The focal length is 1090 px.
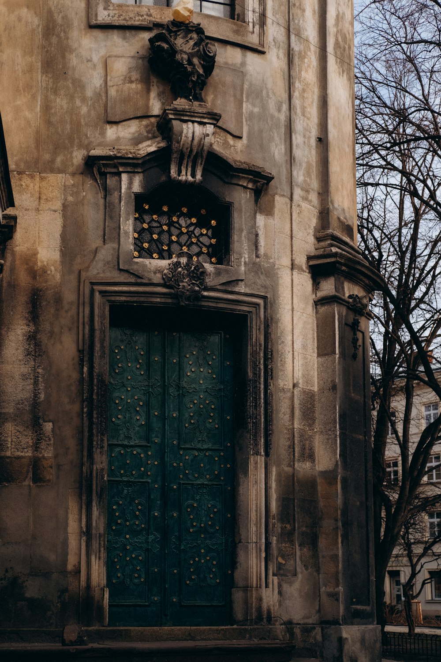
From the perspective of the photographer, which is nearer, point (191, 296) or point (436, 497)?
point (191, 296)

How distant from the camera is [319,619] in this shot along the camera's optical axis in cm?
1298

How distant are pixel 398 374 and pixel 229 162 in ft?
29.0

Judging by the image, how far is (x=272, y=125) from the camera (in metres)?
14.1

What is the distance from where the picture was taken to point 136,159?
12938 mm

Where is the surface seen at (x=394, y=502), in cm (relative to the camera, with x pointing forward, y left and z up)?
(2366, -377, -371)

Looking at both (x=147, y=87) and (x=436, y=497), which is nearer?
(x=147, y=87)

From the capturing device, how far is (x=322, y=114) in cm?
1467

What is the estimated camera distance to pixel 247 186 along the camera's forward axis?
13.6m

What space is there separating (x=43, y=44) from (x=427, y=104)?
794cm

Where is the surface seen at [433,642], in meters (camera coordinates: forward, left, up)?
(27.06, -5.27, -7.71)

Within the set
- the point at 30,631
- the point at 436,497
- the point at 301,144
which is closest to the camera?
the point at 30,631

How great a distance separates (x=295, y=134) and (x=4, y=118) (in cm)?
377

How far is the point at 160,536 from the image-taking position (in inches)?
502

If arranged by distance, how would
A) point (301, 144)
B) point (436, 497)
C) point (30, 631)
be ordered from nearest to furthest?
point (30, 631), point (301, 144), point (436, 497)

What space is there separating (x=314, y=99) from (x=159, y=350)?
13.6 ft

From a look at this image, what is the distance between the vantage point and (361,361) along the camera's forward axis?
1444 cm

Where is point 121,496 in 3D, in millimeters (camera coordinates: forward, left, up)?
(12703, 1151, -1919)

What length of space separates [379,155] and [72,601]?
11607 mm

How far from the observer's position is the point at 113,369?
13008 millimetres

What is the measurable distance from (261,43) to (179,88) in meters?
1.57

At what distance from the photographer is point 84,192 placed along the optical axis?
42.7 feet

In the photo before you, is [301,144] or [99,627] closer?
[99,627]
